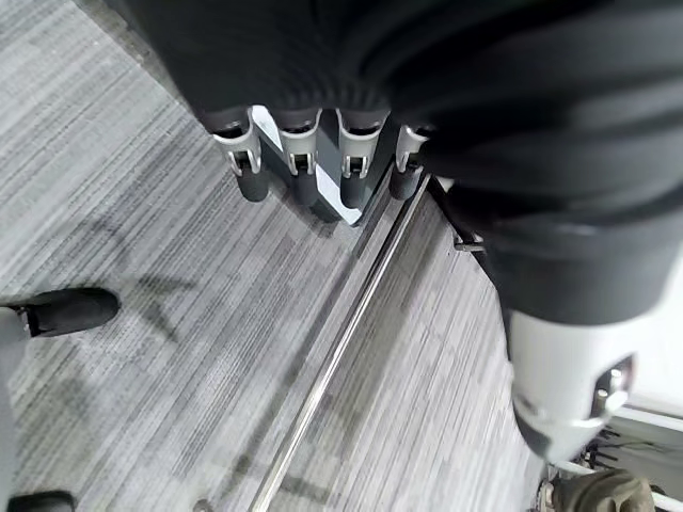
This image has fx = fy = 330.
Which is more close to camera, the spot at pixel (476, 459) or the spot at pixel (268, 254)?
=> the spot at pixel (268, 254)
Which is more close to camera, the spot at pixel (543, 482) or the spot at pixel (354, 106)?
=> the spot at pixel (354, 106)
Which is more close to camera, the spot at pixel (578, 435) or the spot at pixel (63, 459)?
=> the spot at pixel (578, 435)
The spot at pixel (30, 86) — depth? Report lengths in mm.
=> 490 millimetres
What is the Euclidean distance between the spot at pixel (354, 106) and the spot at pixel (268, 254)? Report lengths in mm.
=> 674 millimetres
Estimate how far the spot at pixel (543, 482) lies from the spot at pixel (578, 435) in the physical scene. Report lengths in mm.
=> 2167 millimetres
